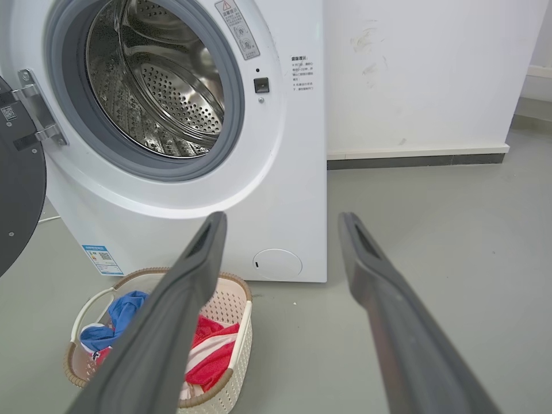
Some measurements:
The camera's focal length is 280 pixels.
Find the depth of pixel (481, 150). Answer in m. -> 1.023 m
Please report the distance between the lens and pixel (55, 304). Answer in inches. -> 29.8 in
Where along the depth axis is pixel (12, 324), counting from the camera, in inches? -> 28.4 in
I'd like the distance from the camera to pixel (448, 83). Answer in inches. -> 36.1 in
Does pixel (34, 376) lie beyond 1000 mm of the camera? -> no
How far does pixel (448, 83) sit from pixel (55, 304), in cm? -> 135.8 cm
